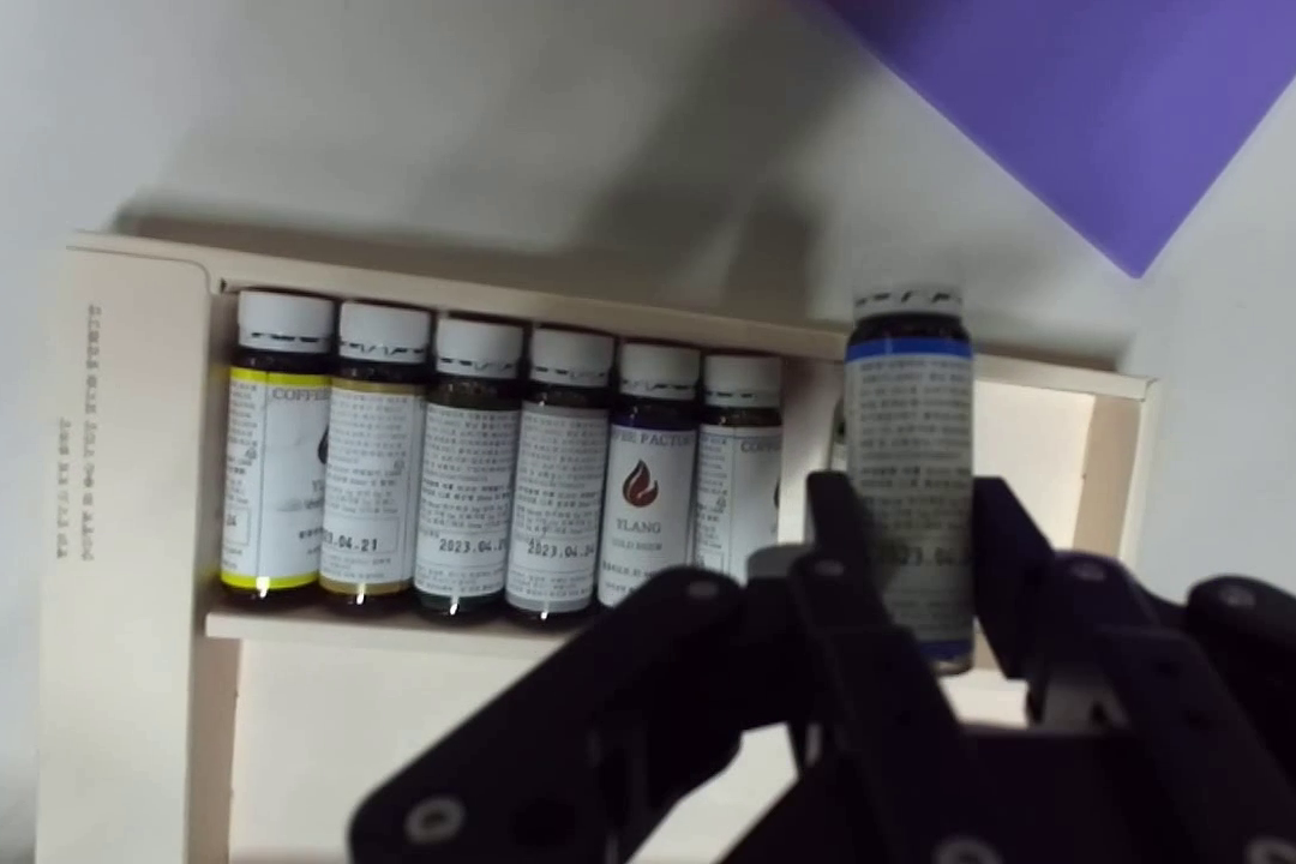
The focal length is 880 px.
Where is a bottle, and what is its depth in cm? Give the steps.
Position in the image: (910, 409)
Endpoints: (852, 481), (971, 481)
Size in the image = 971 - 852 = 119 px
True size ≈ 2.2 cm
Distance = focal length * true size / size in the image = 880 * 2.2 / 119 = 16.3 cm
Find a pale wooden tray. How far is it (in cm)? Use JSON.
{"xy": [125, 564], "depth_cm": 21.9}
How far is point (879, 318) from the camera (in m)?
0.173
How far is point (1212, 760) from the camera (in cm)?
8.2
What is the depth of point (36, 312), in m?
0.227
